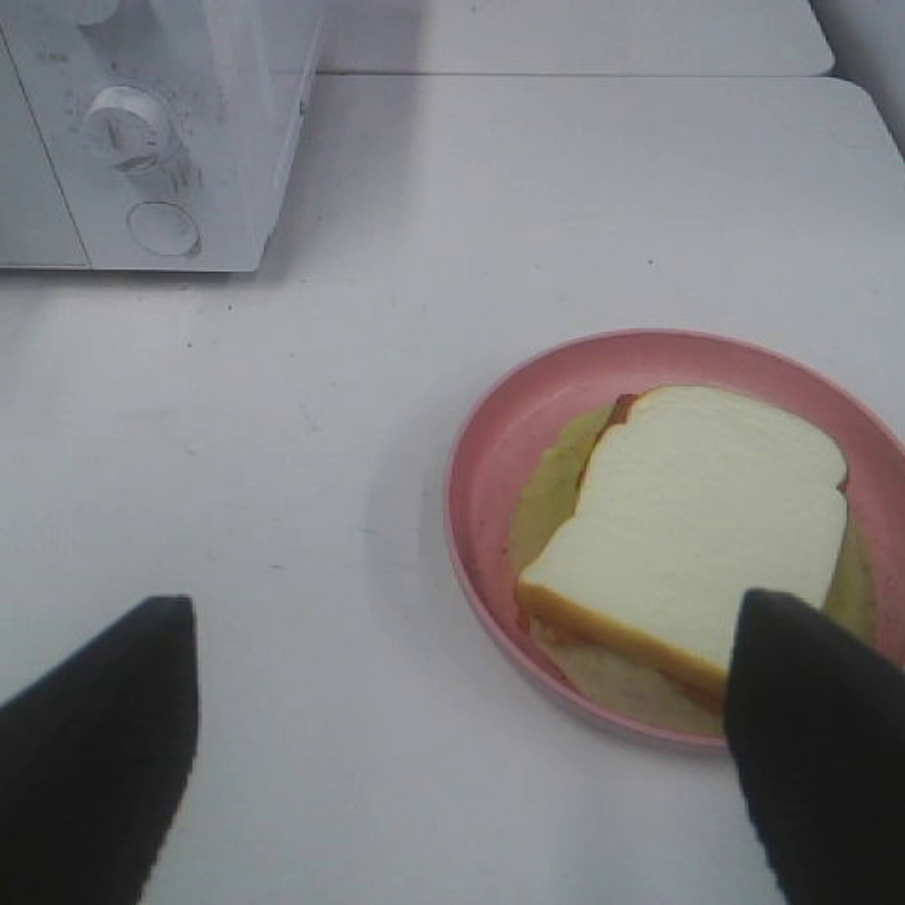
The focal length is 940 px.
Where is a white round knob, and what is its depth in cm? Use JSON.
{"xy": [127, 123], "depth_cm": 43.5}
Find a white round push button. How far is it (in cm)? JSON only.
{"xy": [164, 227], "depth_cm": 49.9}
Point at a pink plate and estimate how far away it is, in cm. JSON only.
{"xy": [566, 381], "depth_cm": 46.4}
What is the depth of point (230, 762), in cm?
35.8
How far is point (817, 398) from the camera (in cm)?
44.6
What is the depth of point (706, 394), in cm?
41.2
